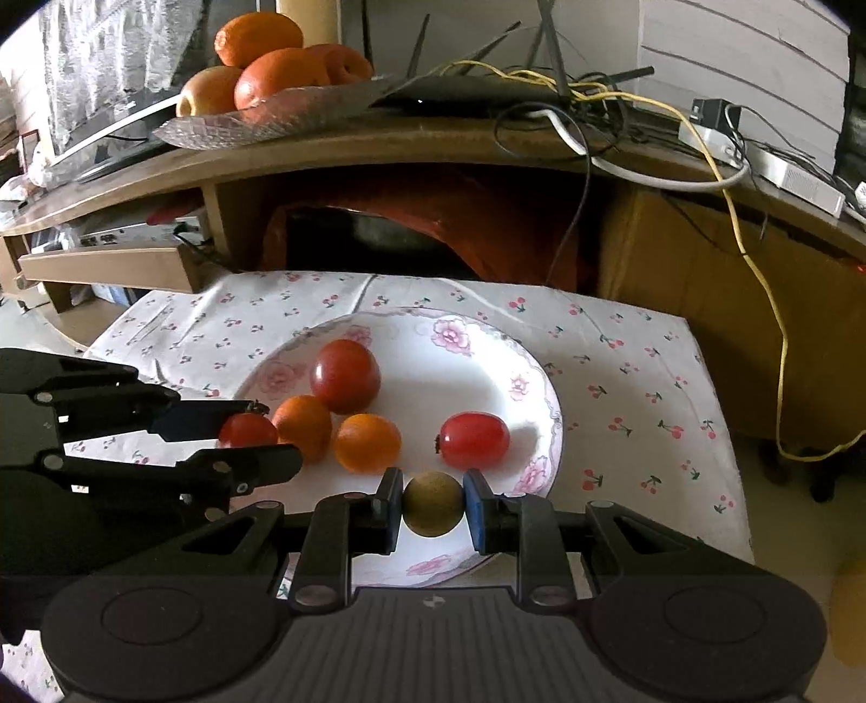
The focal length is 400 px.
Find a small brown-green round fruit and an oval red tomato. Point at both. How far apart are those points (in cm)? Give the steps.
Small brown-green round fruit: at (433, 504), depth ~ 12.6 cm
Oval red tomato: at (475, 439), depth ~ 19.2 cm
Difference in the image plane ~ 2.3 cm
Depth difference = 19.2 - 12.6 = 6.6 cm
Distance = sqrt(difference in the image plane**2 + depth difference**2) = sqrt(2.3**2 + 6.6**2) = 7.0 cm
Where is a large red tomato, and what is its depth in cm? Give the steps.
Position in the image: (345, 376)
Opposite edges: (335, 414), (358, 341)
Apparent size = sqrt((358 - 335)**2 + (414 - 341)**2) = 77 px
Real size ~ 4.2 cm
Distance from the camera = focal length * real size / apparent size = 400 * 4.2 / 77 = 21.8 cm
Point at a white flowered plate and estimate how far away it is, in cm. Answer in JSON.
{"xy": [487, 346], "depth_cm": 24.3}
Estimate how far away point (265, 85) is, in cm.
23.4
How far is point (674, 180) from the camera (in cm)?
23.3
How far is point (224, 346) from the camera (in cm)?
30.2
